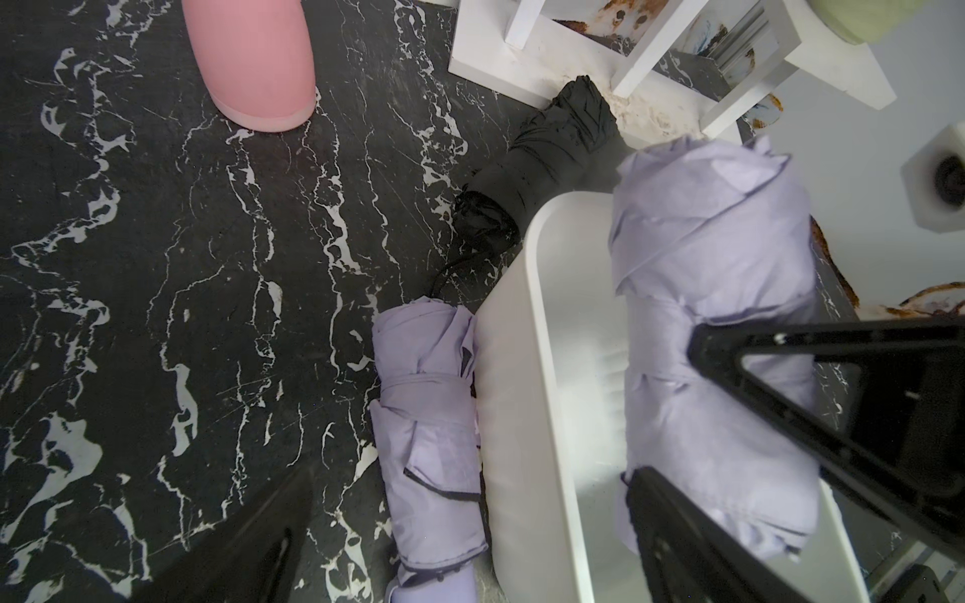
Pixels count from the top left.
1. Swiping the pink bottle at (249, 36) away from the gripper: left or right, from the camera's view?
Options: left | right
left
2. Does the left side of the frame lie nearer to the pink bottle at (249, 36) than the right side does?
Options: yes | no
yes
